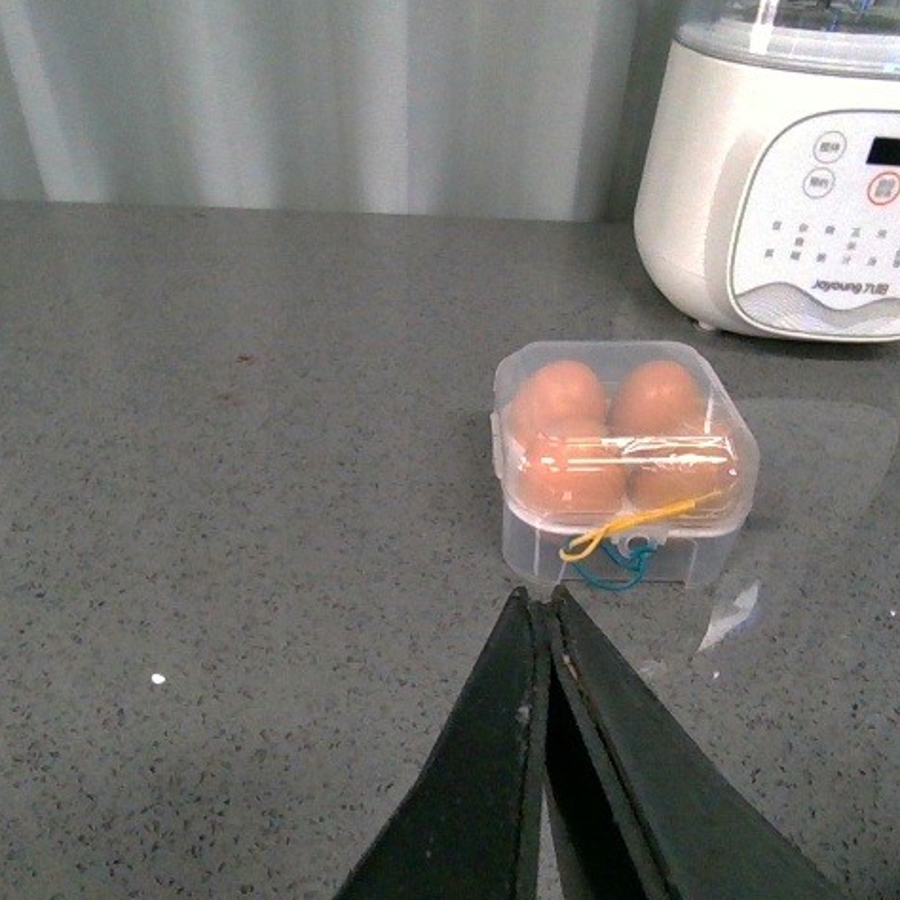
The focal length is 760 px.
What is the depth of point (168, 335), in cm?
47.5
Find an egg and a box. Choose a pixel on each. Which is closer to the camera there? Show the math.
Egg: pixel (657, 397), depth ~ 32.6 cm
Box: pixel (623, 443), depth ~ 28.6 cm
Compare the depths: 28.6 < 32.6
Answer: box
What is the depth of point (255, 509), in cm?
33.6
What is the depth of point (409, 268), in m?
0.589
